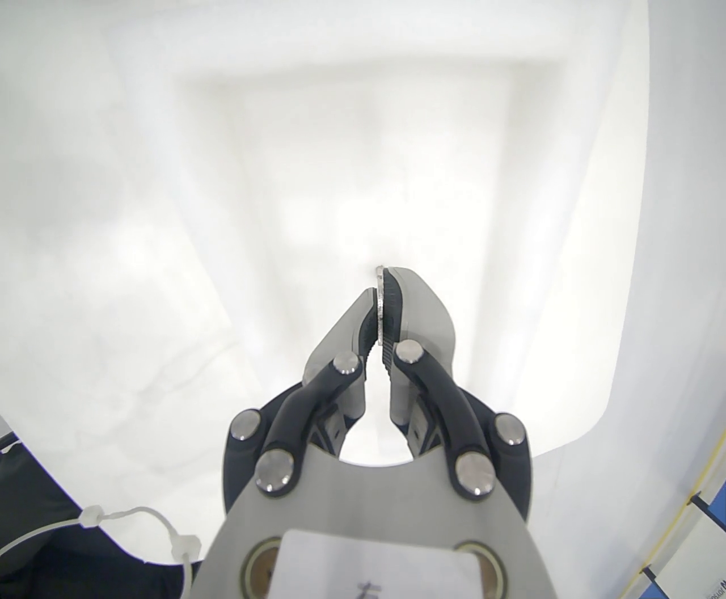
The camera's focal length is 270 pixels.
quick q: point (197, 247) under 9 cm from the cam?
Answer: No.
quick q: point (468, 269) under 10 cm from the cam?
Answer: No.
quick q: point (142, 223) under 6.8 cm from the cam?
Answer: No.
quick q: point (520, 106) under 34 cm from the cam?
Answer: Yes.
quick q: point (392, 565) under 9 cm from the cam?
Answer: Yes.
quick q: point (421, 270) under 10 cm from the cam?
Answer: No.
